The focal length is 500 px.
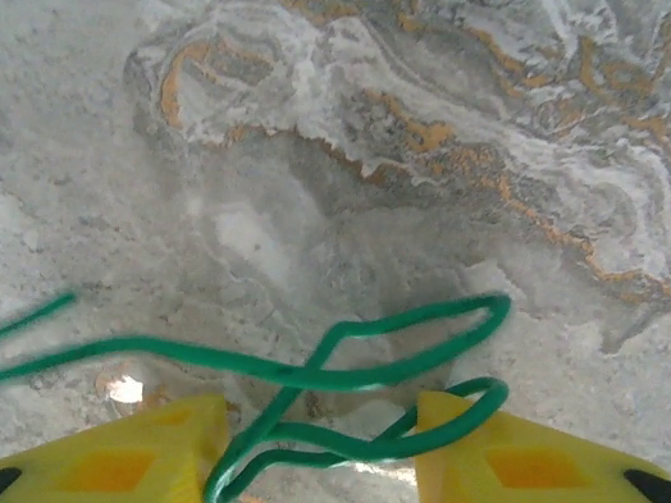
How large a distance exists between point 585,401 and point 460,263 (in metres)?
0.036

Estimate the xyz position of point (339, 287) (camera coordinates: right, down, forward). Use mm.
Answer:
(1, 6, 91)

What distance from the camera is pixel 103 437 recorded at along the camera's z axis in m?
0.073

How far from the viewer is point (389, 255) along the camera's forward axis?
0.091 metres

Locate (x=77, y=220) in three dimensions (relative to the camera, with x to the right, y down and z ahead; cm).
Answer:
(-4.6, -0.6, 8.7)

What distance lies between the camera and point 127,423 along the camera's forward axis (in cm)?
7.7

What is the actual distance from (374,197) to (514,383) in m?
0.044

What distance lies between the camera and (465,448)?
7.2 centimetres

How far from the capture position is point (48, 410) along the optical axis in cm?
9.4

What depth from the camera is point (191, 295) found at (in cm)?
9.1

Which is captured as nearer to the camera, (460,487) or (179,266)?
(460,487)

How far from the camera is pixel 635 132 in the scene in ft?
0.288

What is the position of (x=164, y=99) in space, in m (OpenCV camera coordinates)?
(-0.029, -0.026, 0.084)

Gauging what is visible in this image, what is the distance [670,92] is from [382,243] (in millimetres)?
55

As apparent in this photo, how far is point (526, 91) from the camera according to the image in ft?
0.282

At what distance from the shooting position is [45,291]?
9.0cm

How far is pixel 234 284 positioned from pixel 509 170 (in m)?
0.052

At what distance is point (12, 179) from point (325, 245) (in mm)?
57

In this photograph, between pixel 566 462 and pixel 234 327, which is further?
pixel 234 327

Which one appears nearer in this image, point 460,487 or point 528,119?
point 460,487
